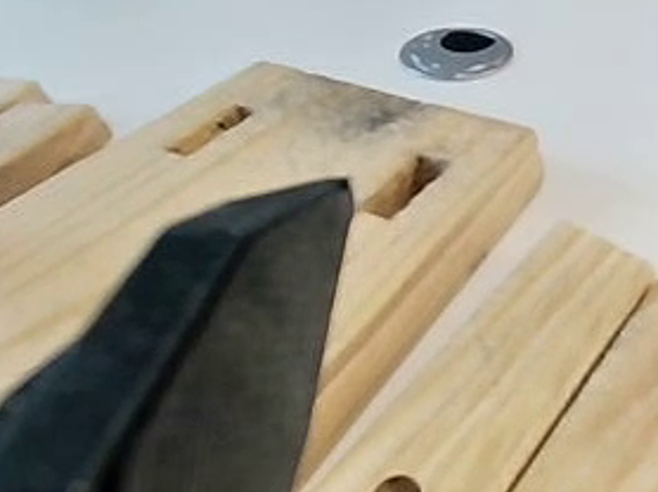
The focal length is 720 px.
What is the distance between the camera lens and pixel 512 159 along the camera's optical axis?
0.235 m

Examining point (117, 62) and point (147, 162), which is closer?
point (147, 162)

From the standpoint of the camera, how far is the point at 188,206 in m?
0.243

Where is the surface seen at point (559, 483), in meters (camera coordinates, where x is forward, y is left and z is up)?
(0.151, -0.049, -0.051)

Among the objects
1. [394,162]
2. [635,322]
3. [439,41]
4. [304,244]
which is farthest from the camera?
[439,41]

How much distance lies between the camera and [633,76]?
0.311 metres

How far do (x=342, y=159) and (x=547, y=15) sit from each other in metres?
0.199

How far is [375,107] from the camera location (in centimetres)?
27.3

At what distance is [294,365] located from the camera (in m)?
0.089

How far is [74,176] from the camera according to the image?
0.267 metres

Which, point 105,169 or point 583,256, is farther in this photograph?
point 105,169

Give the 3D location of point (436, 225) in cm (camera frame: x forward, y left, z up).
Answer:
(21.4, -3.2, 0.6)

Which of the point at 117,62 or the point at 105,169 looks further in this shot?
the point at 117,62

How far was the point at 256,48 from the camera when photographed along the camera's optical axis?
1.272 feet

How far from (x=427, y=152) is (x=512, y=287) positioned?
68mm

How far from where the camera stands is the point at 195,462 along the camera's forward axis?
2.75 inches

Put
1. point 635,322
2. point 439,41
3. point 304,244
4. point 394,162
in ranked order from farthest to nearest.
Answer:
1. point 439,41
2. point 394,162
3. point 635,322
4. point 304,244

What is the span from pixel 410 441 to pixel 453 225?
0.072 meters

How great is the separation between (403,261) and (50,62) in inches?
10.53

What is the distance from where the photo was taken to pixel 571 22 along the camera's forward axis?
0.366 metres

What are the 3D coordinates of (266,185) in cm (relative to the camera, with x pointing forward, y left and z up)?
(24.5, 2.0, 2.0)

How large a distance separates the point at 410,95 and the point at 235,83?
3.03 inches

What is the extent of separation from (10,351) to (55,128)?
11.6 centimetres
